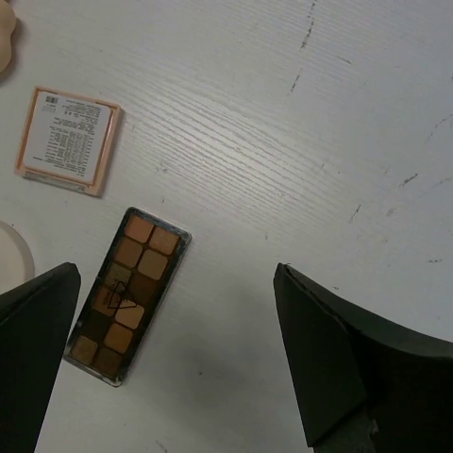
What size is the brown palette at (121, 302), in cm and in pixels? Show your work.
Actual size: about 13.0 cm
Edge pixels: (88, 372), (161, 220)
Size in pixels = sqrt((161 - 88)^2 + (372 - 220)^2) = 169 px
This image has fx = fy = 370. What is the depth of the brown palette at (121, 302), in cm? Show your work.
Distance from the camera = focal length * actual size / size in pixels = 370 * 13.0 / 169 = 28.5 cm
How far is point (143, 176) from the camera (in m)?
0.282
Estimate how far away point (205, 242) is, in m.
0.277
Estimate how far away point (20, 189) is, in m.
0.294
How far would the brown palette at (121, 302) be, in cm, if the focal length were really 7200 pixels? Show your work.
Distance from the camera = focal length * actual size / size in pixels = 7200 * 13.0 / 169 = 553.8 cm
